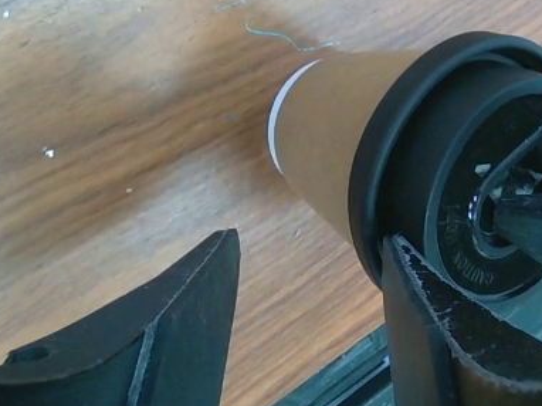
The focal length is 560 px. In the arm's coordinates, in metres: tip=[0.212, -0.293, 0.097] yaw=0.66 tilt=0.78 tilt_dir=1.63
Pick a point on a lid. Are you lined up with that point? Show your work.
Lid: at (409, 163)
Spot straight below the gripper: (210, 172)
Offset right in the image ≈ 0.021 m
Offset up in the image ≈ 0.023 m
Image right, in the arm's axes = (cos(yaw), sin(yaw)) = (cos(0.66), sin(0.66)) = (0.790, 0.613)
Image up, in the arm's axes = (-sin(yaw), cos(yaw)) = (-0.613, 0.790)
Move = offset right × image right + offset up × image up = 0.021 × (0.790, 0.613) + 0.023 × (-0.613, 0.790) = (0.002, 0.031) m
Target = tip + move = (0.212, -0.293) + (0.002, 0.031) = (0.214, -0.262) m
Distance to move = √(0.002² + 0.031²) = 0.031 m
Lined up (within 0.02 m)? 0.031 ≥ 0.02, so no
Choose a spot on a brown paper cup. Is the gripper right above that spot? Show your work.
Brown paper cup: at (331, 127)
Spot straight below the gripper: (210, 172)
Offset right in the image ≈ 0.020 m
Offset up in the image ≈ 0.026 m
Image right, in the arm's axes = (cos(yaw), sin(yaw)) = (cos(0.66), sin(0.66)) = (0.790, 0.613)
Image up, in the arm's axes = (-sin(yaw), cos(yaw)) = (-0.613, 0.790)
Move = offset right × image right + offset up × image up = 0.020 × (0.790, 0.613) + 0.026 × (-0.613, 0.790) = (0.000, 0.033) m
Target = tip + move = (0.212, -0.293) + (0.000, 0.033) = (0.212, -0.260) m
Distance to move = √(0.000² + 0.033²) = 0.033 m
Lined up (within 0.02 m)? 0.033 ≥ 0.02, so no
